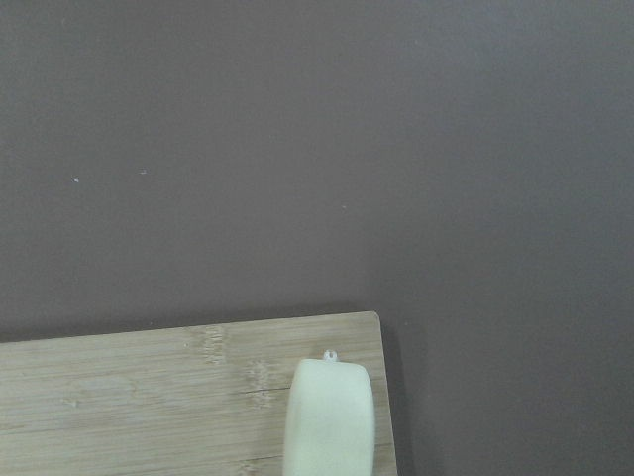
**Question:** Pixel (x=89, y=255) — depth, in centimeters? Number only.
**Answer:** 24.7

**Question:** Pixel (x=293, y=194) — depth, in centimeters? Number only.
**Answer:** 26.4

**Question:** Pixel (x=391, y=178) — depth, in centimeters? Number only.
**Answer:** 27.1

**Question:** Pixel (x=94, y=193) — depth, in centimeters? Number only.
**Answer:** 25.4

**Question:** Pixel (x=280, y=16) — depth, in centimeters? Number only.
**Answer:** 28.5

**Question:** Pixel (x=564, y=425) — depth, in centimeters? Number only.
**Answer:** 25.2

